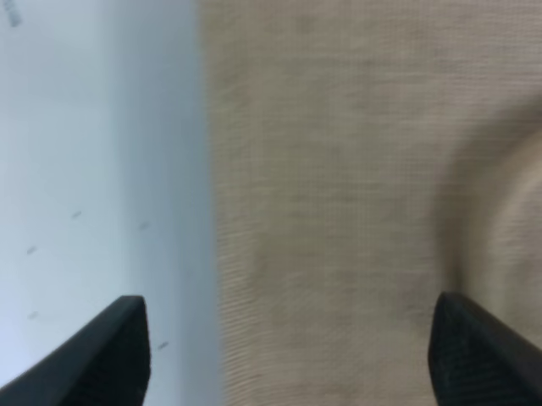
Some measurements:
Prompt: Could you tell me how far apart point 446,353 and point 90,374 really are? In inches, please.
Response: 2.9

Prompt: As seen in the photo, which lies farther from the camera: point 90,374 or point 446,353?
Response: point 446,353

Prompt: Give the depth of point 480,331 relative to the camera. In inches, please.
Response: 3.9

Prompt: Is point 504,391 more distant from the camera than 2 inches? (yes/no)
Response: yes

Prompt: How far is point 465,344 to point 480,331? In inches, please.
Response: 0.2

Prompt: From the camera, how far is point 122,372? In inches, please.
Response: 4.1

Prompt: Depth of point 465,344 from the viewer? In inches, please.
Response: 4.1

